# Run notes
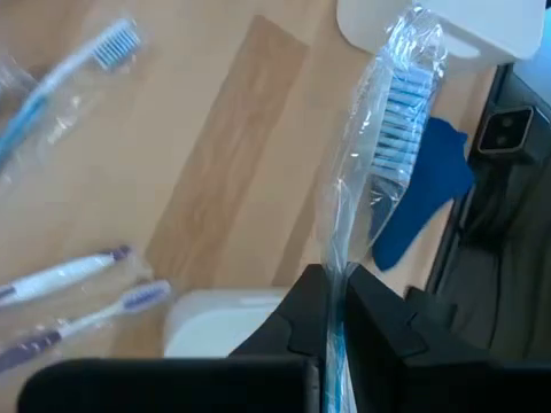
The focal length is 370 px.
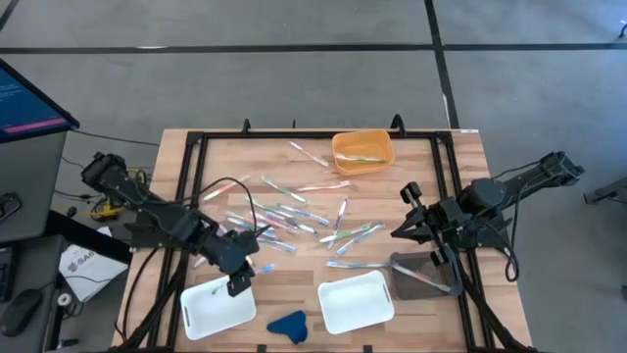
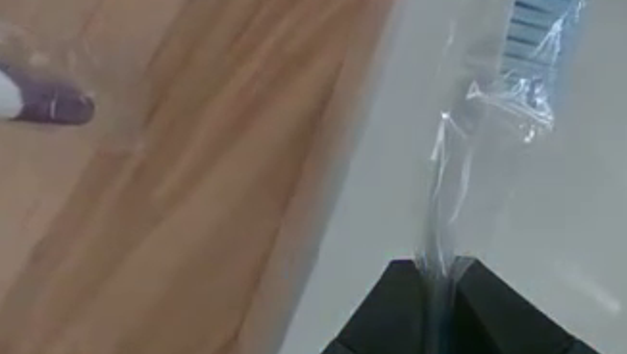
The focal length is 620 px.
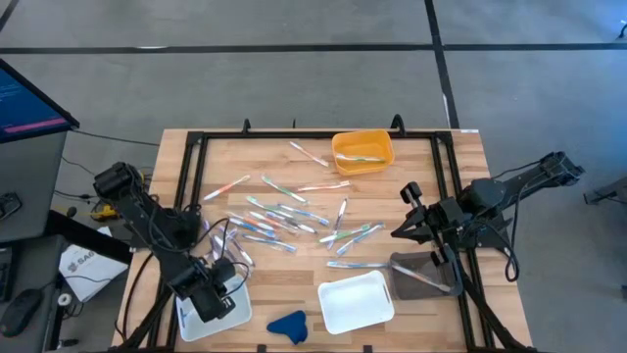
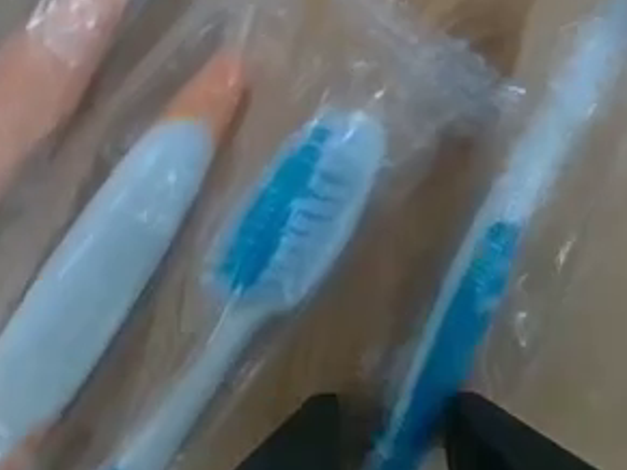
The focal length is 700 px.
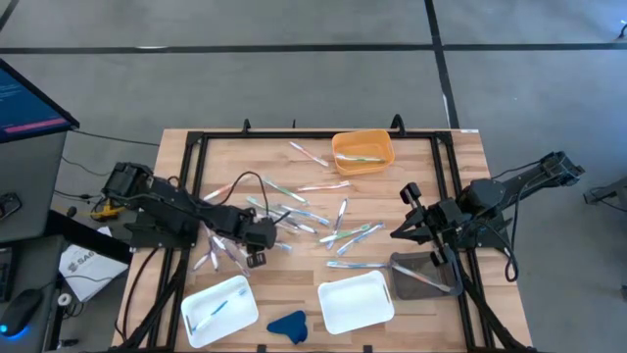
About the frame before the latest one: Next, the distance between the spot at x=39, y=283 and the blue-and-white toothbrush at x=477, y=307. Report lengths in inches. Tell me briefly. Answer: Looks like 2.6 in.
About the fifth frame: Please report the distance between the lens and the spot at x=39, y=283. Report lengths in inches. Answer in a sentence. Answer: It's 4.2 in away.
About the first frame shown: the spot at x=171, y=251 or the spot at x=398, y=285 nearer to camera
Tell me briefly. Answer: The spot at x=171, y=251, by the look of it.
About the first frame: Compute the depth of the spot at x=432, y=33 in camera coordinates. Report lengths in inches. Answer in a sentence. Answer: I'd estimate 5.0 in.
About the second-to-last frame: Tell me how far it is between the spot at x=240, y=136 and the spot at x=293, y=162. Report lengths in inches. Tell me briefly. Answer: 0.5 in or so.
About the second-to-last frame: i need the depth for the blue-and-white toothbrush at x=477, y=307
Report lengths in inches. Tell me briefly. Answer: Estimated at 4.1 in.
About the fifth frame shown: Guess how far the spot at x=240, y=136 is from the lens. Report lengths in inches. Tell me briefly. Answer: 4.2 in, roughly.
